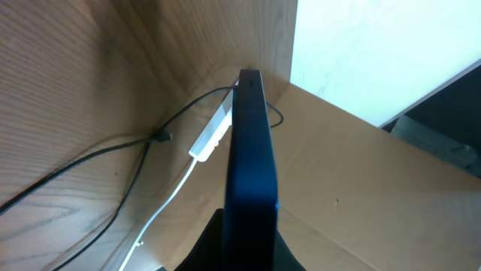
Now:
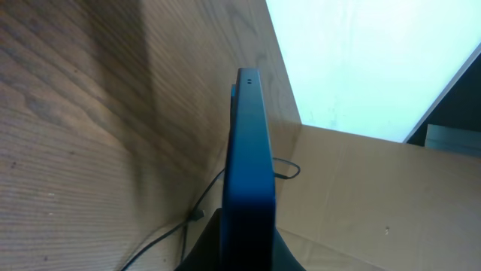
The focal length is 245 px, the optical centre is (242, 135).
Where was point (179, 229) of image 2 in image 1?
[140, 145]
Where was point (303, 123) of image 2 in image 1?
[291, 81]
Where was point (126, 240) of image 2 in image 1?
[74, 137]
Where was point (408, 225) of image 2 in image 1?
[355, 202]
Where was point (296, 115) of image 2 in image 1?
[288, 71]
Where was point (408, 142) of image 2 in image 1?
[383, 128]
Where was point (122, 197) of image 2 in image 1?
[77, 82]
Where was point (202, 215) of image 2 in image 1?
[168, 138]
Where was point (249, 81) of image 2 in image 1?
moved
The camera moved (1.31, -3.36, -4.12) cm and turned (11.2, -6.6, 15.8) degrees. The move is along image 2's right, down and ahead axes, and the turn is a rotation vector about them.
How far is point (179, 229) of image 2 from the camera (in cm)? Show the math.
Same point in image 1: (140, 145)
Lens distortion: small
Corrected for the turn = (140, 145) rotated by (-11.2, 6.6, -15.8) degrees = (181, 216)
Disparity in y = 216 - 229 = -13 px
Pixels from centre = 216 - 135 = 81 px
Depth = (focal length · move down - pixels from centre · move ahead) / disparity = (245 · (-3.36) - 81 · (-4.12)) / (-13) = (-823.2 - (-333.72)) / (-13) = -489.48 / (-13) = 37.7 cm
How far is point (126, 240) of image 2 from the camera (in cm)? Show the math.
Same point in image 1: (74, 137)
Lens distortion: small
Corrected for the turn = (74, 137) rotated by (-11.2, 6.6, -15.8) degrees = (120, 224)
Disparity in y = 224 - 240 = -16 px
Pixels from centre = 224 - 135 = 89 px
Depth = (focal length · move down - pixels from centre · move ahead) / disparity = (245 · (-3.36) - 89 · (-4.12)) / (-16) = (-823.2 - (-366.68)) / (-16) = -456.52 / (-16) = 28.5 cm
